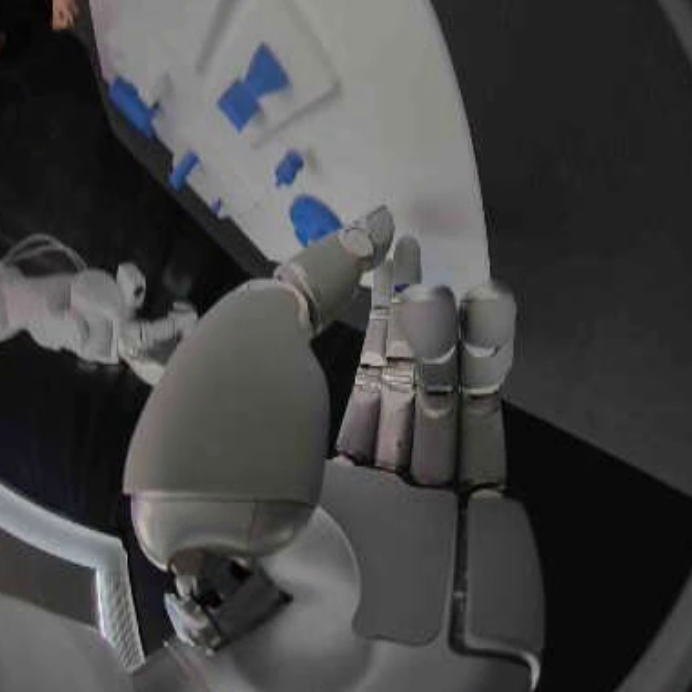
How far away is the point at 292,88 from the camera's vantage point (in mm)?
99

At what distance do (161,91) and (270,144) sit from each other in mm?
135

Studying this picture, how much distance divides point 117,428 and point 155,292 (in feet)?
2.035

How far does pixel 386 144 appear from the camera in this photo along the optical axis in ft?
0.373

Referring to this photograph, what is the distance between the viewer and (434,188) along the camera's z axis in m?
0.122

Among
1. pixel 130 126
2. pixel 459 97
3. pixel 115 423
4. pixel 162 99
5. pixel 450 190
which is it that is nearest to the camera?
pixel 459 97

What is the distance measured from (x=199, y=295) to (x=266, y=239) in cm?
98.4

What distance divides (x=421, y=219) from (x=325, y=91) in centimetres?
8.5

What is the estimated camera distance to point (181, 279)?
0.992 meters

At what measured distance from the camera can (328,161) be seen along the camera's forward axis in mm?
146

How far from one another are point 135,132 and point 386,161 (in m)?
0.541

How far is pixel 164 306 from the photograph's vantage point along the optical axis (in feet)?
3.134

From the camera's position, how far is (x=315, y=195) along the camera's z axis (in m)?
0.187

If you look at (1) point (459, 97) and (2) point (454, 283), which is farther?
(2) point (454, 283)

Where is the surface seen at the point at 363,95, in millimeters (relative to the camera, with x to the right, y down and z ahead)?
(10, -95, 95)

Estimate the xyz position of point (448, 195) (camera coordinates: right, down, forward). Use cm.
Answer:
(5.8, -6.5, 12.0)

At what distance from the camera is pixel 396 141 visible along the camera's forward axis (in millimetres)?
109

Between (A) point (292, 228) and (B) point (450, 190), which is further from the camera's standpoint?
(A) point (292, 228)

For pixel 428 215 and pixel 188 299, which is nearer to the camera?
pixel 428 215

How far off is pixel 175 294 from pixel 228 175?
39.99 inches

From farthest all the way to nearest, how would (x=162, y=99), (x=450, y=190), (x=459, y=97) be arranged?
(x=162, y=99) → (x=450, y=190) → (x=459, y=97)

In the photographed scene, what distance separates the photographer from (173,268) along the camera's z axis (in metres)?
0.938

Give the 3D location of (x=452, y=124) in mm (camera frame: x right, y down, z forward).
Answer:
(49, -76, 87)
